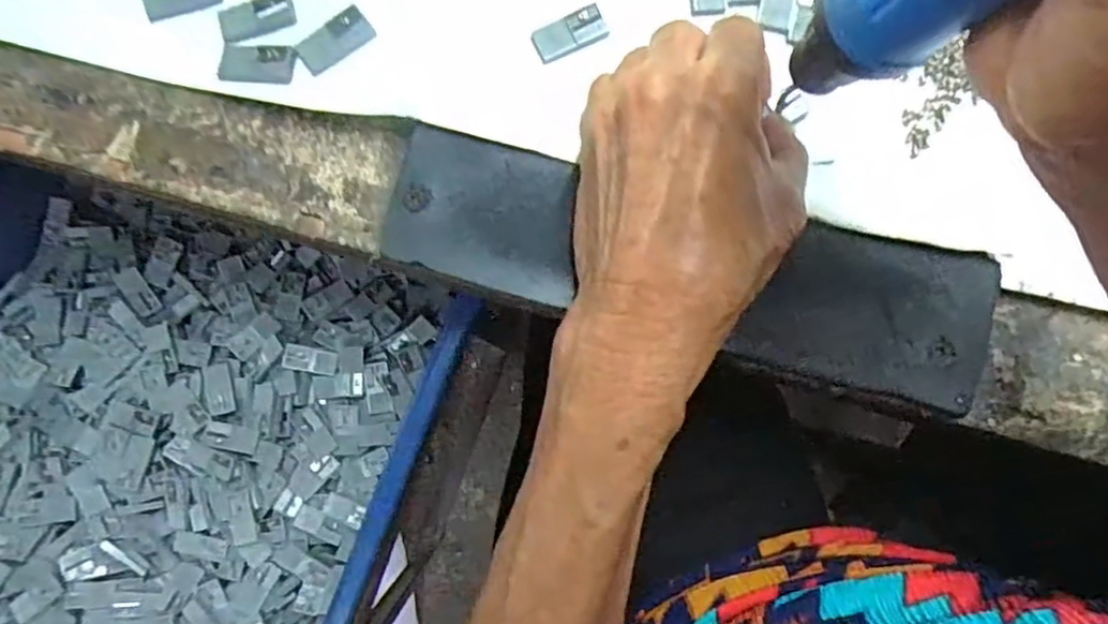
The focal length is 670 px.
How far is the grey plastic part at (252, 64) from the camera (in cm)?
24.5
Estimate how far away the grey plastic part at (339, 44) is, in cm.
24.5
